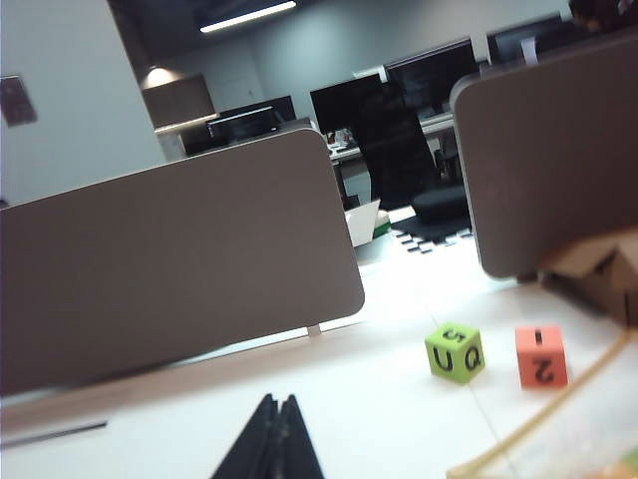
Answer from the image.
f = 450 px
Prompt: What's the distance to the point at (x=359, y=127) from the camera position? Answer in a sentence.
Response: The camera is separated from the point at (x=359, y=127) by 289cm.

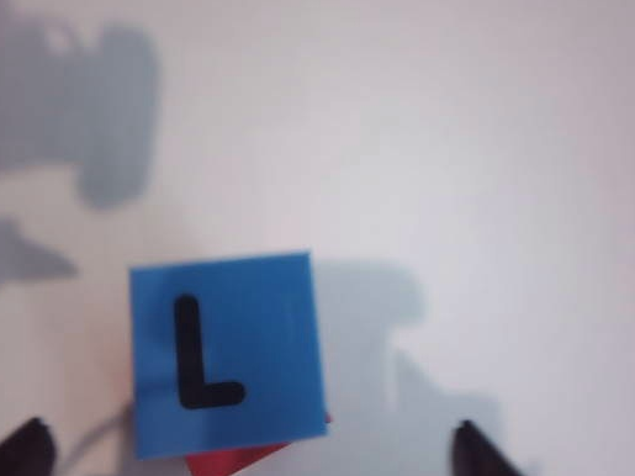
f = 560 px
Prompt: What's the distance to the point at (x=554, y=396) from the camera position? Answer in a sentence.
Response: The camera is separated from the point at (x=554, y=396) by 26cm.

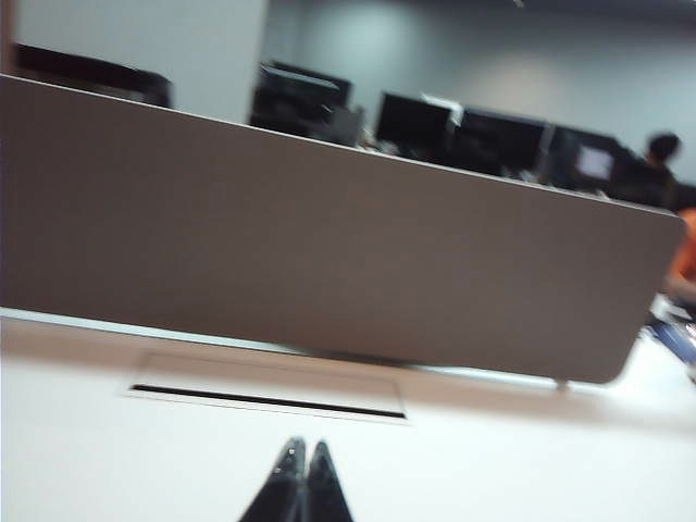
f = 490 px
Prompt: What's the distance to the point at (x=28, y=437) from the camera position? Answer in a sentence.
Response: The camera is separated from the point at (x=28, y=437) by 53cm.

